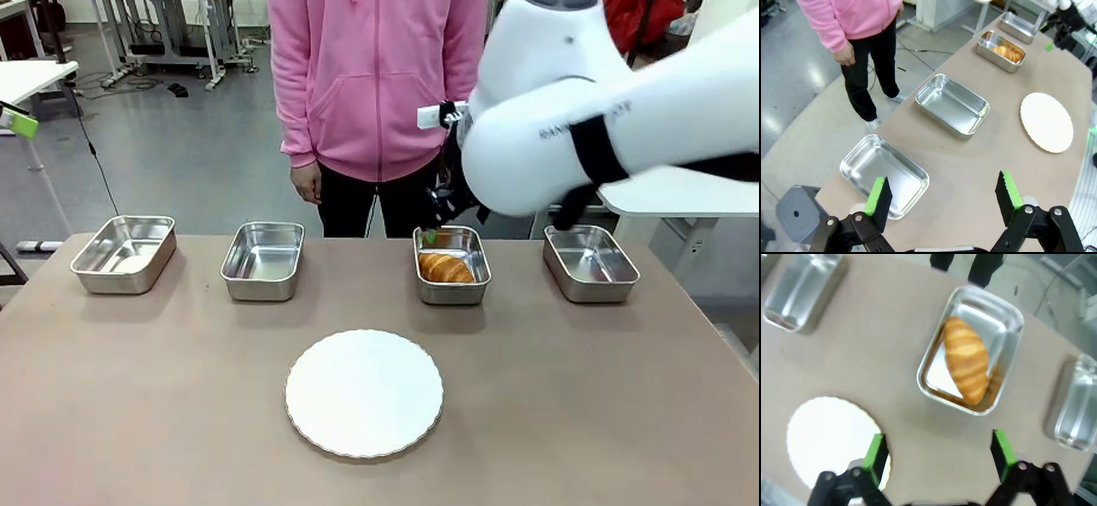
Question: Under 0.2 m from the camera, the steel pan at (1008, 322)? (yes/no)
Answer: No.

Question: Compute the depth of the white scalloped plate at (829, 437) in camera coordinates. Measure in m.
Answer: 0.308 m.

Question: Estimate the camera's range to the croissant at (966, 359). Measure in m.
Answer: 0.273 m.

